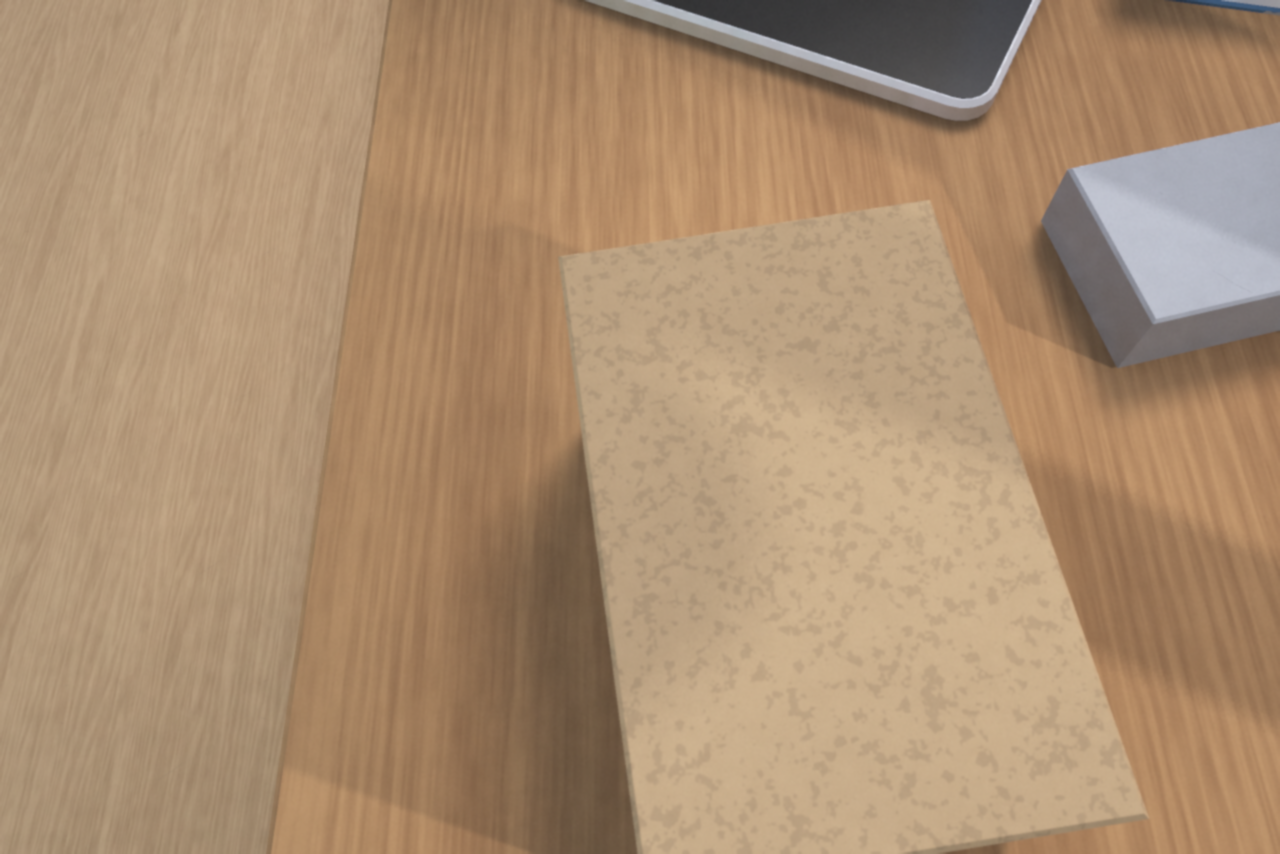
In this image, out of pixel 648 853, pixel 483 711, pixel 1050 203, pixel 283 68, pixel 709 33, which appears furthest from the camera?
pixel 283 68

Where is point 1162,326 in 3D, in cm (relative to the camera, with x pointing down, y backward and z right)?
(-2.3, -22.3, 12.2)

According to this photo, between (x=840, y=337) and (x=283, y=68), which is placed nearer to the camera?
(x=840, y=337)

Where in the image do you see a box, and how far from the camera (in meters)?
[826, 552], 0.152 meters

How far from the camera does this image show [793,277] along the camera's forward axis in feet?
0.57

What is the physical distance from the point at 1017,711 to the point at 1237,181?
0.550 feet

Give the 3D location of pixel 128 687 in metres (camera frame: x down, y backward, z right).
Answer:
(0.233, -0.852, -0.457)

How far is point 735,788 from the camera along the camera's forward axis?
0.14 metres

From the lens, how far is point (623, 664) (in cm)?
14.6

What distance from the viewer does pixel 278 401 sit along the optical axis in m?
0.97

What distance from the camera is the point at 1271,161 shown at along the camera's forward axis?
23.8 cm

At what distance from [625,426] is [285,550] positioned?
2.680 ft

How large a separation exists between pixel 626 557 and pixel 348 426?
118 mm

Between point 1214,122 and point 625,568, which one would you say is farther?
point 1214,122

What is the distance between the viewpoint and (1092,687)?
141 millimetres

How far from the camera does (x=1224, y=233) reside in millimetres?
229

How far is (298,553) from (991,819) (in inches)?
33.56

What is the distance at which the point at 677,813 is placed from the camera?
5.38 inches
